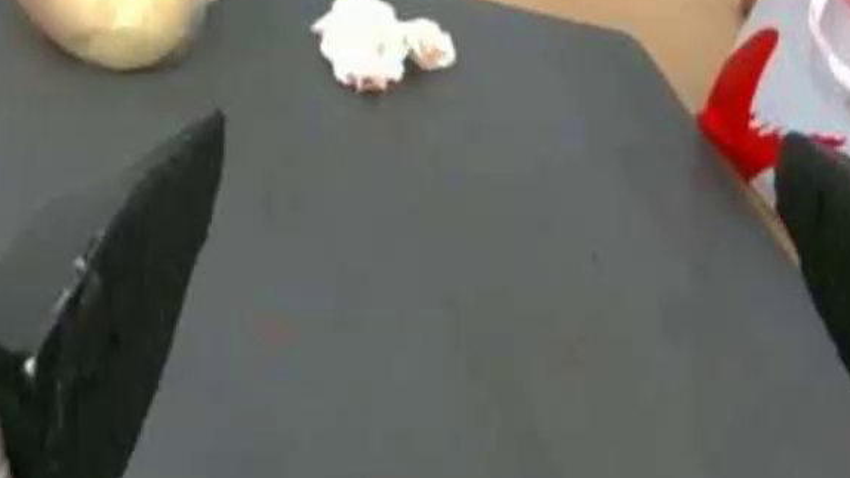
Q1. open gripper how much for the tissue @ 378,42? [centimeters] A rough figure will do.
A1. 7 centimeters

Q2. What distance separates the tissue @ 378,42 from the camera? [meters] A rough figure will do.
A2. 0.41 meters

